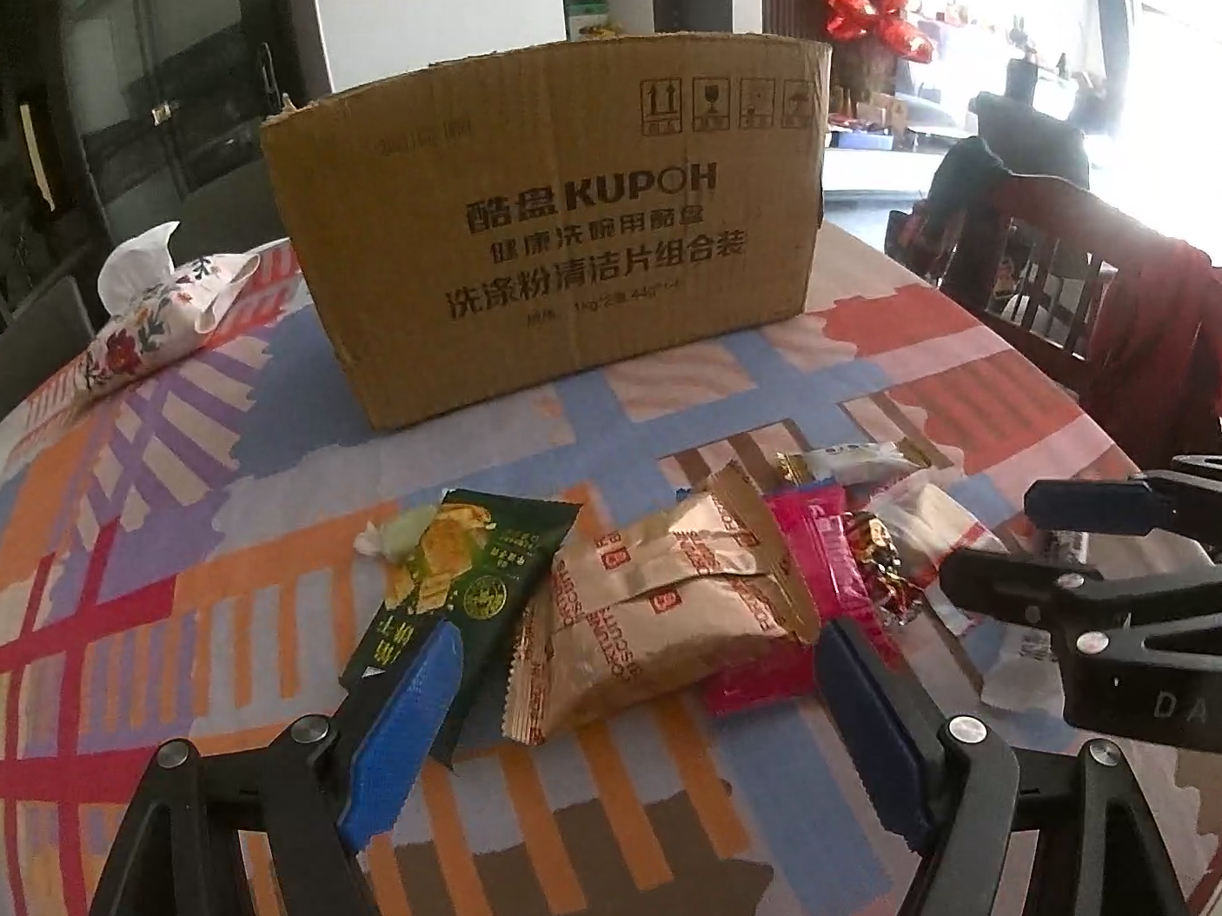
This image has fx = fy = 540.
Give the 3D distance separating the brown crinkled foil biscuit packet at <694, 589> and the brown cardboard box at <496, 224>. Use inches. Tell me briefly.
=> Best guess: 5.9 inches.
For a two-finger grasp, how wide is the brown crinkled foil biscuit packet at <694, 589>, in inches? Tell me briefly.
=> About 1.7 inches, judging by the image.
